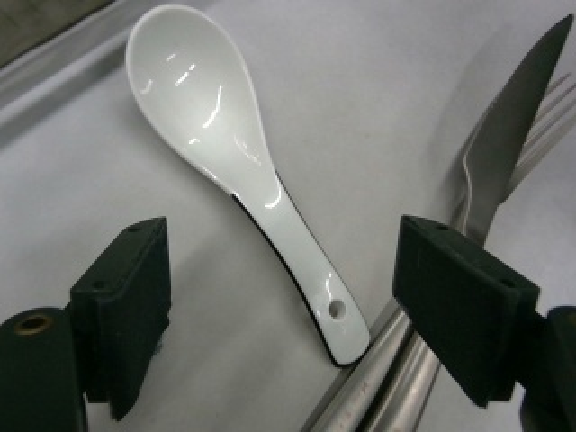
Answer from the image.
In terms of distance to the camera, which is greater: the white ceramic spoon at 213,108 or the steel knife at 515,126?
The steel knife.

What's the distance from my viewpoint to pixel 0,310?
109 mm.

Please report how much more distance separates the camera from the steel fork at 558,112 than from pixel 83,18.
69 mm.

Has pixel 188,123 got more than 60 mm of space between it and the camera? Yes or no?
Yes.

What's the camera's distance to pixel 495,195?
160 mm.

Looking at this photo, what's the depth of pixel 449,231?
92 mm.

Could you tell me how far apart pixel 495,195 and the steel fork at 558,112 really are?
87 mm.

